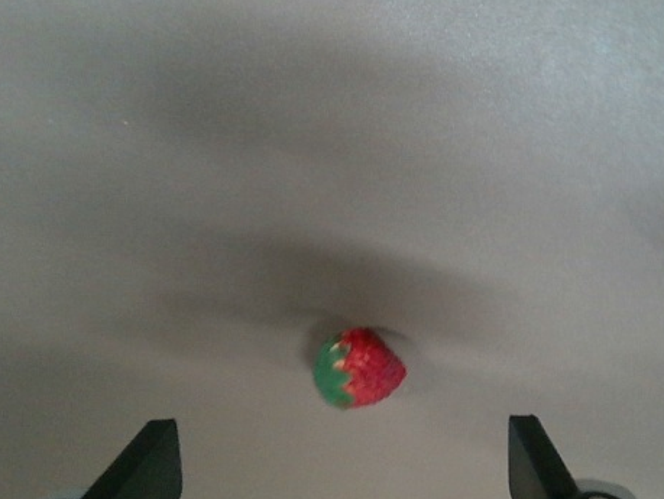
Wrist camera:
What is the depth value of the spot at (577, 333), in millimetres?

220

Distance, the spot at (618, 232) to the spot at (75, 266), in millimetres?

221

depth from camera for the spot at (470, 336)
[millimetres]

228

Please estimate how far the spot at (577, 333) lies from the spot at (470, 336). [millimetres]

43

